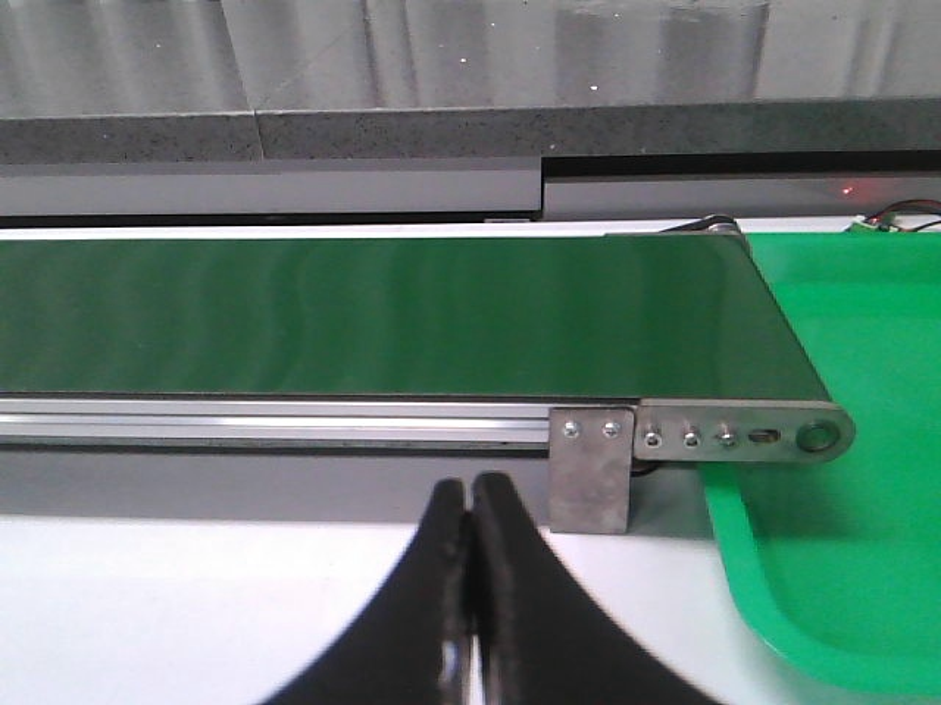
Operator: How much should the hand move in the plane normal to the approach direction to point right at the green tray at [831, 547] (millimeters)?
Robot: Right 146 millimeters / down 116 millimeters.
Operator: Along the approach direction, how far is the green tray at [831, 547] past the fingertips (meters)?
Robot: Roughly 0.154 meters.
